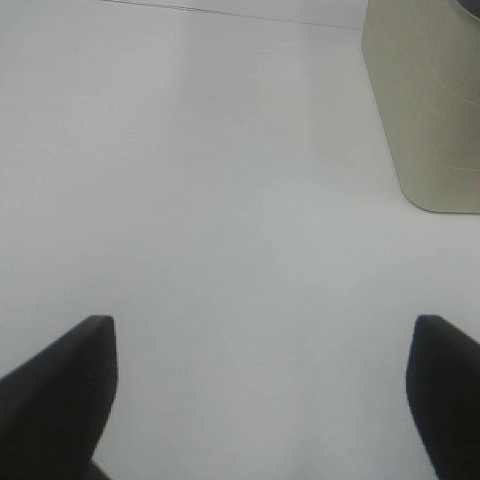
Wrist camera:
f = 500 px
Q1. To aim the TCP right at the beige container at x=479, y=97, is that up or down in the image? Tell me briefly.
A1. I'd say up.

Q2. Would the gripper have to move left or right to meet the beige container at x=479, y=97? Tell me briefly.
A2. Right, no doubt.

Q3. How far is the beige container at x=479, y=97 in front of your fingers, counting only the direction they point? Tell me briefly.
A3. I'd say 0.265 m.

